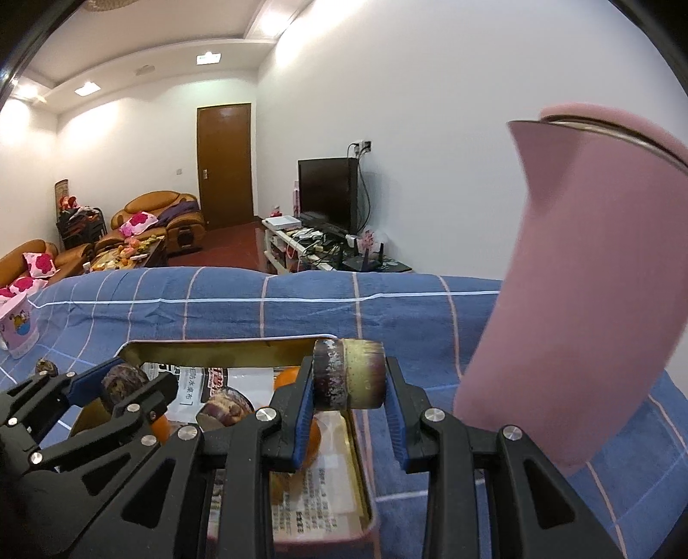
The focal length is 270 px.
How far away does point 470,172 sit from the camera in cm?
89.3

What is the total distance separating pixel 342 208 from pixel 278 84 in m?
2.368

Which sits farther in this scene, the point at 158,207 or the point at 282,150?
the point at 158,207

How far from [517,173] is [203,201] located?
13.785 feet

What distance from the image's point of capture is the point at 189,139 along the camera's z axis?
301.5 cm

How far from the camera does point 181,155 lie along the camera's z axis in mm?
3057

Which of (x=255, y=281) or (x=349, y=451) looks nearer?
(x=349, y=451)

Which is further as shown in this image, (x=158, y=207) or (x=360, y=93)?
(x=158, y=207)

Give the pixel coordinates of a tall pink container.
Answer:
[594, 275]

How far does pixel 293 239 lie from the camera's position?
5.683ft

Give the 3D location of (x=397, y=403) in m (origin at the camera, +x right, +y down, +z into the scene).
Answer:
(0.017, 0.036, 0.082)

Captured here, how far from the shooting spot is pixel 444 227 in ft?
3.586

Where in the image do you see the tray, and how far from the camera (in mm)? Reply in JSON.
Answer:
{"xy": [224, 351], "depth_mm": 200}

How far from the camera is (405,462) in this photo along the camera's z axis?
0.061 m

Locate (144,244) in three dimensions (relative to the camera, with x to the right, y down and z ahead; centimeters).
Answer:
(-165.8, -42.8, 166.8)

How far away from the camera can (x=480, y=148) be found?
81.6cm

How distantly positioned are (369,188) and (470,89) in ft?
2.828

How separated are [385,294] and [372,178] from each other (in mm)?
1386

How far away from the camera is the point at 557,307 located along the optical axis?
0.091 m
